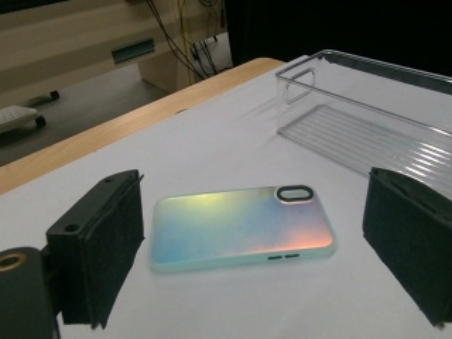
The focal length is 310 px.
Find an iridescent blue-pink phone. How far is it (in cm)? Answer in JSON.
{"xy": [249, 225], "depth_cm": 25.6}
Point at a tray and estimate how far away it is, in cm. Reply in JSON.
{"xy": [423, 109], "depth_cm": 38.3}
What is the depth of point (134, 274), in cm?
23.7
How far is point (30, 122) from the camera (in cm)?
175.7
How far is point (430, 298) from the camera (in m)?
0.074
